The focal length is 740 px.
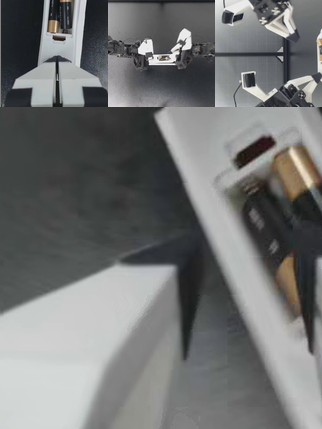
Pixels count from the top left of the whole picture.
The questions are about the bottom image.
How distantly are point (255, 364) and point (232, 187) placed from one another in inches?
2.32

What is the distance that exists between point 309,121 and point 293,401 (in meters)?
0.089

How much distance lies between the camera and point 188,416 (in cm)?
25.4

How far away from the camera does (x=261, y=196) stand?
0.237 m

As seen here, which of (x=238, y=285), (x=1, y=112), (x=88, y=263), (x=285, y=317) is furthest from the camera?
(x=1, y=112)

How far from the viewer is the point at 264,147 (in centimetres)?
23.5

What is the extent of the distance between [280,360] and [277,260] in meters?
0.034

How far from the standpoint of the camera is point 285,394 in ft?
0.777

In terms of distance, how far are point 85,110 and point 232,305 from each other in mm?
108

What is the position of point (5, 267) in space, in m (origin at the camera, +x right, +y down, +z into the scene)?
(-0.063, 0.000, 0.309)

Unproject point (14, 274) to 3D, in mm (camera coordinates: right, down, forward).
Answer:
(-59, 3, 306)

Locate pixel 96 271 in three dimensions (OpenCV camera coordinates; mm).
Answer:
(-24, 1, 286)

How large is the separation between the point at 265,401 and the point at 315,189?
71 mm

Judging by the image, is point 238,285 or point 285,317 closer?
point 285,317

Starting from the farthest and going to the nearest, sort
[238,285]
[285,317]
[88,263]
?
[88,263]
[238,285]
[285,317]

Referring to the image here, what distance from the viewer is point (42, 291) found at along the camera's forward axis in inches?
11.69

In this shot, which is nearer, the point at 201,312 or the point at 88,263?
the point at 201,312

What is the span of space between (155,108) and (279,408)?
0.125 m

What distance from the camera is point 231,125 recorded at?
241mm

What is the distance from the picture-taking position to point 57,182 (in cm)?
30.5

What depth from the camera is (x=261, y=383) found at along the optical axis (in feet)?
0.798

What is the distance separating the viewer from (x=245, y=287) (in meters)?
0.249

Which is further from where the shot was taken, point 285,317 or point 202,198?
point 202,198
